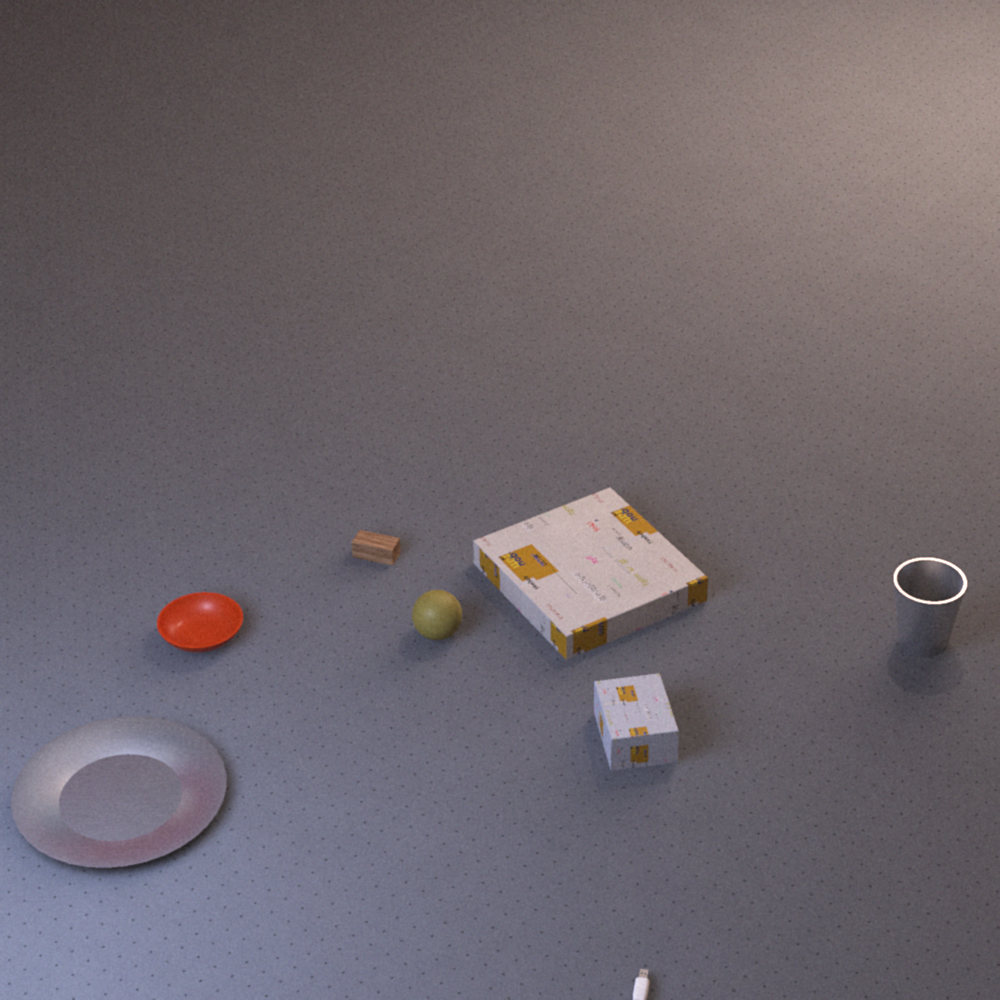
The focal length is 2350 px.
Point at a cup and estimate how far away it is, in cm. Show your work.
Position in the image: (927, 604)
Opposite edges: (930, 558), (930, 656)
Size in pixels = 656 - 558 = 98 px
True size ≈ 11.1 cm
Depth = focal length · true size / size in pixels = 2350 · 11.1 / 98 = 266.2 cm
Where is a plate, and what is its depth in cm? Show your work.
Position in the image: (118, 791)
Opposite edges: (12, 813), (225, 770)
Size in pixels = √((225 - 12)² + (813 - 770)²) = 217 px
True size ≈ 22.7 cm
Depth = focal length · true size / size in pixels = 2350 · 22.7 / 217 = 245.8 cm
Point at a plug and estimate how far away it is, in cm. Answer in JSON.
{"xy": [641, 986], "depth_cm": 227.8}
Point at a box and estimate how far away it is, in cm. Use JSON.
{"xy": [589, 572], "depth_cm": 274.2}
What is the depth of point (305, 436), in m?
3.030
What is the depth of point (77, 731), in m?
2.574
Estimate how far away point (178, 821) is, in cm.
246.9
